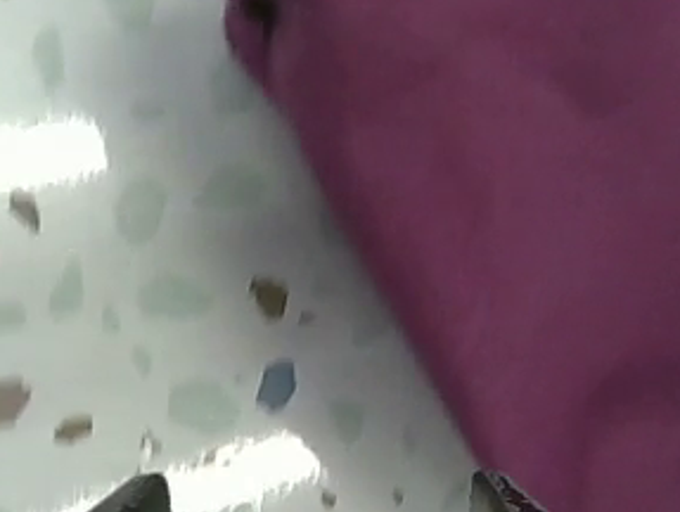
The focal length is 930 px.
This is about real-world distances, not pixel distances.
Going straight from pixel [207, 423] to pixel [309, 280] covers 2.1 inches.
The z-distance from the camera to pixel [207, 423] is 10.4 inches.
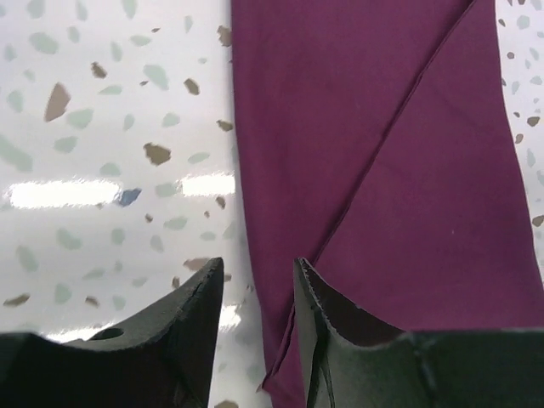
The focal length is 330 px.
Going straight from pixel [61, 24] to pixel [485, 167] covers 15.0 inches.
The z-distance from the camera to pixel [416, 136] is 12.0 inches.
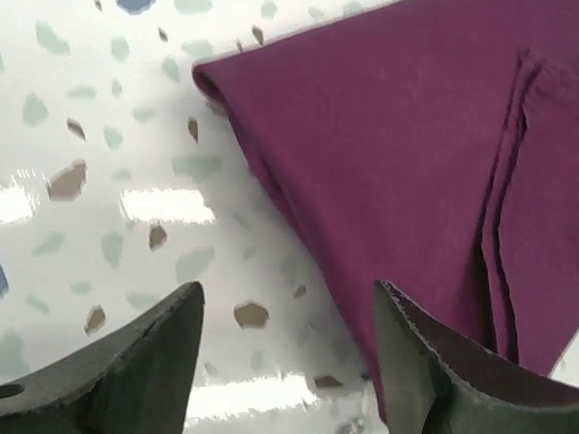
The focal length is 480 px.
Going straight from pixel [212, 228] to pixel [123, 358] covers 6.7 inches.
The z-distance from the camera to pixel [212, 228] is 10.1 inches.
